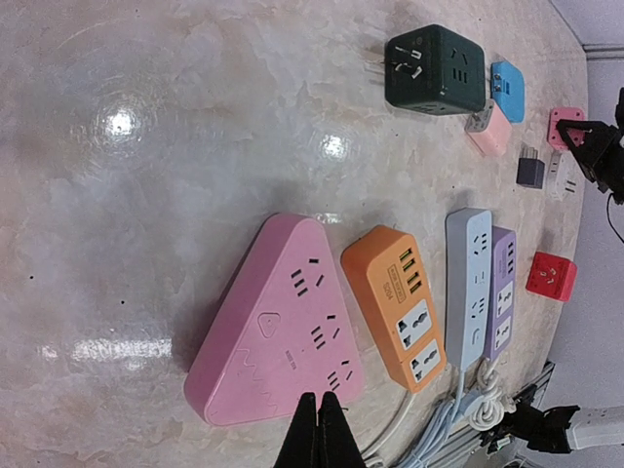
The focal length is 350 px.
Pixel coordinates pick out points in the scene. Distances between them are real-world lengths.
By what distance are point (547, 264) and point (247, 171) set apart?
439mm

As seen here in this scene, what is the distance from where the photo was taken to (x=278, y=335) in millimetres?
191

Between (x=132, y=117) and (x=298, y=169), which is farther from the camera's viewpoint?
(x=298, y=169)

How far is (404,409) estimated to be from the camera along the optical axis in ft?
1.07

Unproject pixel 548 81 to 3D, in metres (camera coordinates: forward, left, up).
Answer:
(0.396, -0.352, 0.229)

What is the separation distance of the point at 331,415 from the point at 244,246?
0.483 ft

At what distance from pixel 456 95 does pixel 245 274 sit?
18.0cm

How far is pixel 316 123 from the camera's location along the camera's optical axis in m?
0.22

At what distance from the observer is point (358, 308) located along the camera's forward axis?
0.885 ft

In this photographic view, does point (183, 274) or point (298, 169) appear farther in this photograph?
point (298, 169)

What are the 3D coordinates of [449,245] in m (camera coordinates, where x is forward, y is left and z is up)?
(0.308, -0.129, -0.010)

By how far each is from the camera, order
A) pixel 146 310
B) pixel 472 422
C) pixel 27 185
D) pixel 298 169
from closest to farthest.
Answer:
pixel 27 185
pixel 146 310
pixel 298 169
pixel 472 422

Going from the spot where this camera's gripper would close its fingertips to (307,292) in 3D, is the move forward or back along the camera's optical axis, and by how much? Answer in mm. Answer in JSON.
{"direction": "forward", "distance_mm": 108}

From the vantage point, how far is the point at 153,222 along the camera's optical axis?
0.596ft

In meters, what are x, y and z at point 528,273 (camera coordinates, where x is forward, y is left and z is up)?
(0.436, -0.317, -0.057)

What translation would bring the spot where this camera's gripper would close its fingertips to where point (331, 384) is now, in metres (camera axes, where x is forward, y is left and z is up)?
(0.131, -0.012, -0.054)

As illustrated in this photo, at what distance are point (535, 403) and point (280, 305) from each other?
2.604ft

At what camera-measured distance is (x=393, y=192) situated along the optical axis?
0.27 metres

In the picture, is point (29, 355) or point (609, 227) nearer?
point (29, 355)

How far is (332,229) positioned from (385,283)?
53mm

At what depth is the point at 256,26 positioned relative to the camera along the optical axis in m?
0.19

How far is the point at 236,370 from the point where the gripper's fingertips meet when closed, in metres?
0.09

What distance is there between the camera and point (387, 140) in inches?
10.02

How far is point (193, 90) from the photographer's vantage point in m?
0.18

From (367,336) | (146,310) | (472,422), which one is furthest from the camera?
(472,422)

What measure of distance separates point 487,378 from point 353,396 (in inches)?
9.80

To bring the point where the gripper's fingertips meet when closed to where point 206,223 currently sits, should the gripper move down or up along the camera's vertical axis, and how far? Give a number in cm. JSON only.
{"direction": "up", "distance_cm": 5.7}
